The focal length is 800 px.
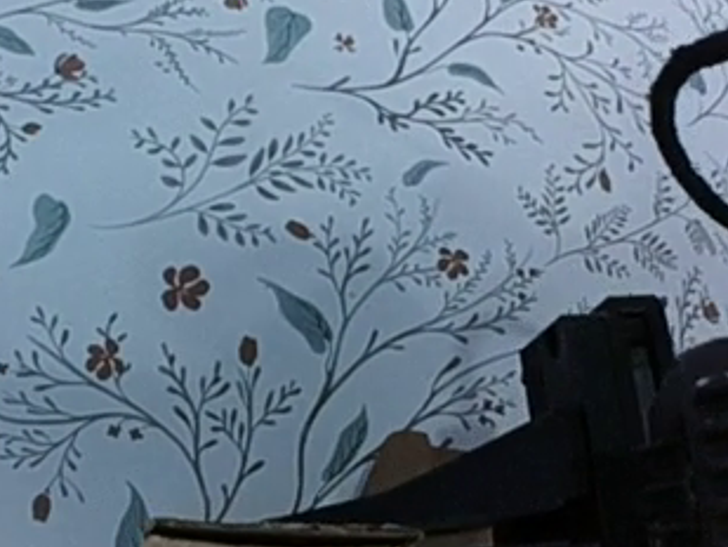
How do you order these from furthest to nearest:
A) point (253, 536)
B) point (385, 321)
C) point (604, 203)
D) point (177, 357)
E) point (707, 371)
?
point (604, 203), point (385, 321), point (177, 357), point (253, 536), point (707, 371)

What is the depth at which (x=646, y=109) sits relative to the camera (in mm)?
396

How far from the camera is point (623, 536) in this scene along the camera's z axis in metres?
0.16

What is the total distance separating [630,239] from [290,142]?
0.533ft

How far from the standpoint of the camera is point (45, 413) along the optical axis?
0.22 meters

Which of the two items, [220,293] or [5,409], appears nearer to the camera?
[5,409]

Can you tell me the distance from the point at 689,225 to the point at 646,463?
0.791 feet

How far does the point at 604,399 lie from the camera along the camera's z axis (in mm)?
171

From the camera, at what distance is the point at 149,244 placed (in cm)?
25.8

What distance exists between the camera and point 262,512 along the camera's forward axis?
0.786 ft

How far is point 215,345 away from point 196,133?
79 mm

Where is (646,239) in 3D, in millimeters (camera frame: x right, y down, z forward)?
(131, -15, 358)

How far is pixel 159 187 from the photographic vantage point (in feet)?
0.88

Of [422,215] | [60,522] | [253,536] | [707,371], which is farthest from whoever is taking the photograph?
[422,215]

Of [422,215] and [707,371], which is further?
[422,215]

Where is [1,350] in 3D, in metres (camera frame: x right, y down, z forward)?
(-0.109, 0.024, 0.224)

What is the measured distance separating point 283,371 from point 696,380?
0.17 m

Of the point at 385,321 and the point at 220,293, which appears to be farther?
the point at 385,321

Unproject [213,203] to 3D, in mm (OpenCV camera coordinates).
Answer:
(-52, -24, 273)

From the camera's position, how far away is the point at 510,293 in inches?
12.29

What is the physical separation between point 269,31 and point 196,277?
11.4cm

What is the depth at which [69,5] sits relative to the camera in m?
0.28

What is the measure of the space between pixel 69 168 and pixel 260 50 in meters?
0.09
